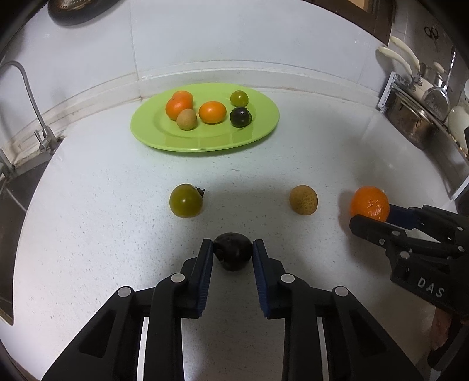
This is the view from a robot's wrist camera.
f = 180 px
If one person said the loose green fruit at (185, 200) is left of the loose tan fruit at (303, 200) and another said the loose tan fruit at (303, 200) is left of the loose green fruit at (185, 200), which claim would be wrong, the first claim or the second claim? the second claim
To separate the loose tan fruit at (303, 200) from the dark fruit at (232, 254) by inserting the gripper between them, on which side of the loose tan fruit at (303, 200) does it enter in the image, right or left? left
